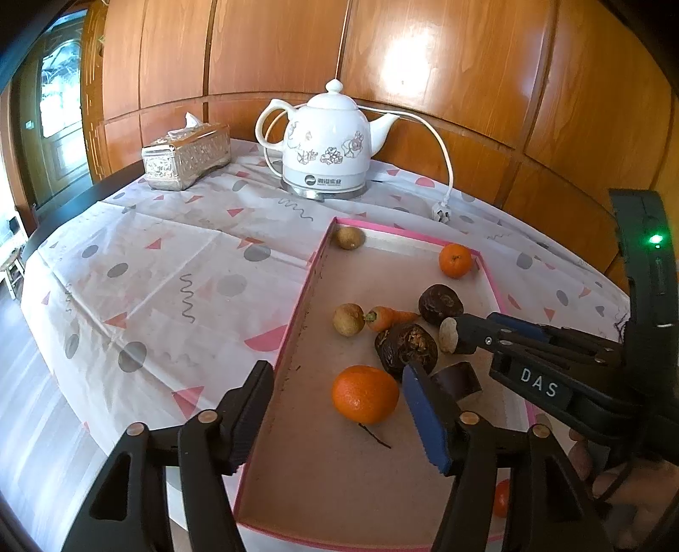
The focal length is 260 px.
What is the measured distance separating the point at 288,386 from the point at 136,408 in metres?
0.122

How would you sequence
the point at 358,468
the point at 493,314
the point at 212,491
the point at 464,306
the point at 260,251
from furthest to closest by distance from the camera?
the point at 260,251
the point at 464,306
the point at 493,314
the point at 358,468
the point at 212,491

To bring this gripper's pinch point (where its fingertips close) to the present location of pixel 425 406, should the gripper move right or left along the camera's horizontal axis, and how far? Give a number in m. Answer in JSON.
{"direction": "right", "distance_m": 0.031}

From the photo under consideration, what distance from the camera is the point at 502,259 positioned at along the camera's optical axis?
13.22 inches

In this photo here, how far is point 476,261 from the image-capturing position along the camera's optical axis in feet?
0.937

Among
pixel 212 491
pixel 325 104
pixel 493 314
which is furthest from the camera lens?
pixel 325 104

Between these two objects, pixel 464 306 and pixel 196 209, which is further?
pixel 196 209

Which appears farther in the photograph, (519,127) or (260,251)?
(519,127)

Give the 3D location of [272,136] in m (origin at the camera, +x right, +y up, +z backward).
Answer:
(-0.151, 0.373, -0.515)

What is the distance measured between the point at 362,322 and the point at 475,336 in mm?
85

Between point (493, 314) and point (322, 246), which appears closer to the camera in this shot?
point (493, 314)

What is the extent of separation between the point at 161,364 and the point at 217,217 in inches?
9.39

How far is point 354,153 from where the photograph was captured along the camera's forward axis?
0.352m

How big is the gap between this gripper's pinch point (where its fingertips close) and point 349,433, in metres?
0.060

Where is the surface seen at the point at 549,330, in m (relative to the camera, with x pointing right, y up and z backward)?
(0.153, -0.025, -0.140)

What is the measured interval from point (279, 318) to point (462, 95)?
0.500 metres

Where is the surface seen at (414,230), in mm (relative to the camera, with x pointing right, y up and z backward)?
(107, 91, -342)

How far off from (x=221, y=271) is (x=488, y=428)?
0.261 metres

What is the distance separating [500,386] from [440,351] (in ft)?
0.219

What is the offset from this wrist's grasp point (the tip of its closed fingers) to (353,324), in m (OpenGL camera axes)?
(0.013, 0.014, -0.064)

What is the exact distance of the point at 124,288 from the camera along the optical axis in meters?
0.215

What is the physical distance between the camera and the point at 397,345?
180mm

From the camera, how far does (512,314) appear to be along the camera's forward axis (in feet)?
0.863

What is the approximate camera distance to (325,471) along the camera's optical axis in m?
0.134

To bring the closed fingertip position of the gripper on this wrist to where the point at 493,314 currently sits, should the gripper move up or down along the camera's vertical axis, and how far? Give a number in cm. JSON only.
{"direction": "up", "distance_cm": 2.0}

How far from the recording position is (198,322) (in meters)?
0.203

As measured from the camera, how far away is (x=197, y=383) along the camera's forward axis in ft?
0.534
